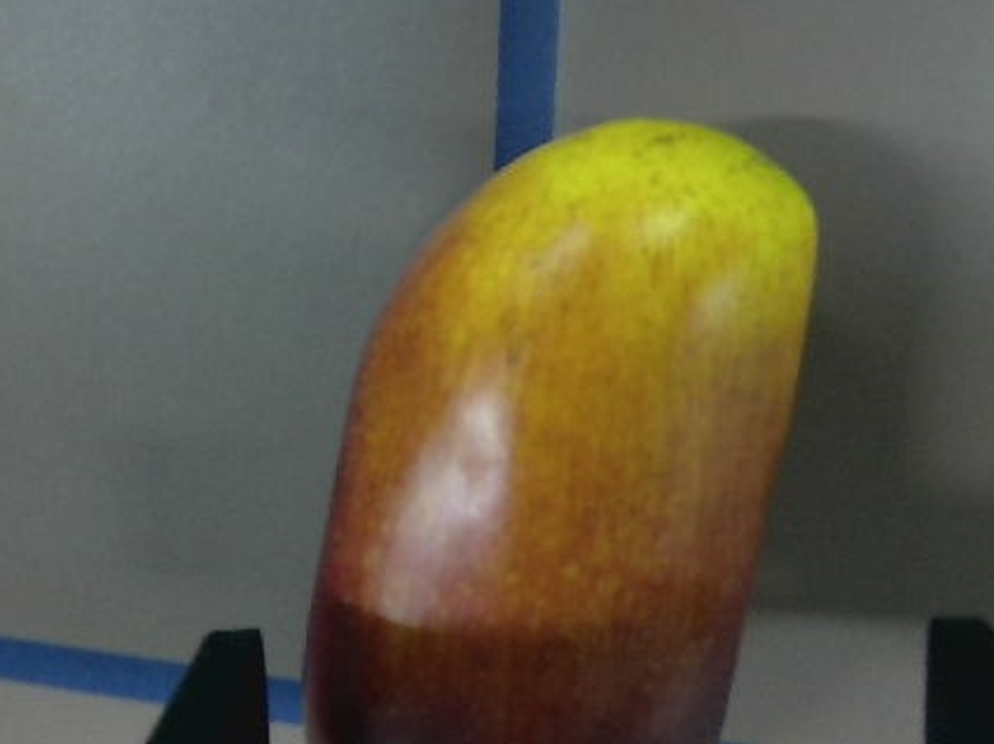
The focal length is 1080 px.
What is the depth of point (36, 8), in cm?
19.1
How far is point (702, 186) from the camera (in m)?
0.14
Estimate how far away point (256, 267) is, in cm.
19.2
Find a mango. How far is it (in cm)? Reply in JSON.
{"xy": [569, 490], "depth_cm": 13.2}
